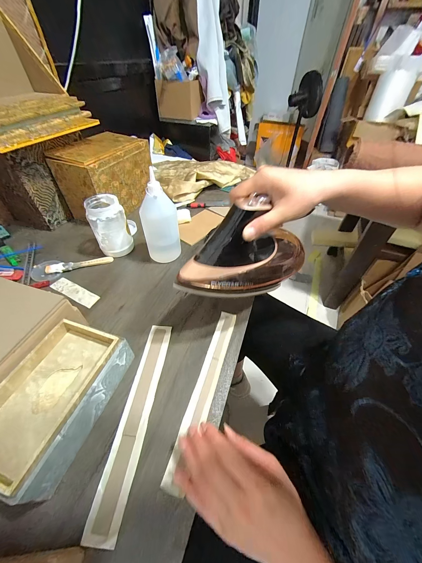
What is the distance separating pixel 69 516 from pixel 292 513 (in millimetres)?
238

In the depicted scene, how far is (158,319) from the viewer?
16.09 inches

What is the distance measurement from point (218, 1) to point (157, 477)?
1.86 m

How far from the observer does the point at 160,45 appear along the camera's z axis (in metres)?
1.00

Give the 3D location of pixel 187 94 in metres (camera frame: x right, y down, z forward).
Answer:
(-0.120, -0.963, 1.118)

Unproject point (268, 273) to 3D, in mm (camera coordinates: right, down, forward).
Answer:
(87, -12, 331)

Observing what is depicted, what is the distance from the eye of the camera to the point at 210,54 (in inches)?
41.93

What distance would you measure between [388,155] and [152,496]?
1110 mm

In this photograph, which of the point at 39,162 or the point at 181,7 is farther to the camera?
the point at 181,7

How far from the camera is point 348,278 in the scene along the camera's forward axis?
1.18m

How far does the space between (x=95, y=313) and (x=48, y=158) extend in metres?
0.40

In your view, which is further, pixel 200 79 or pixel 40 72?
pixel 200 79

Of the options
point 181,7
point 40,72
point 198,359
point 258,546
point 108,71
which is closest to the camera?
point 258,546

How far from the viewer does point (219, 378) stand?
0.34 m

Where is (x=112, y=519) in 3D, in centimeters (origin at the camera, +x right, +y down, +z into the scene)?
(-10.7, 25.6, 23.5)

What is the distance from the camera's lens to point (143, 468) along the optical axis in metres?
0.27

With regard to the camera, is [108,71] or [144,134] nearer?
[108,71]

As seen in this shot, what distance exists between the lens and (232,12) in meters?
1.07

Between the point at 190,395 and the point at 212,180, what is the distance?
66.7 centimetres

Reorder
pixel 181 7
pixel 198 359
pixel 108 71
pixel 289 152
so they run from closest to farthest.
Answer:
pixel 198 359 < pixel 108 71 < pixel 181 7 < pixel 289 152

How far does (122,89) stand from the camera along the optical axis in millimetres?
905

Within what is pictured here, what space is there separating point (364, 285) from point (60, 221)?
4.365 feet

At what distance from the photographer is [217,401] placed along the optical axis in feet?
1.03
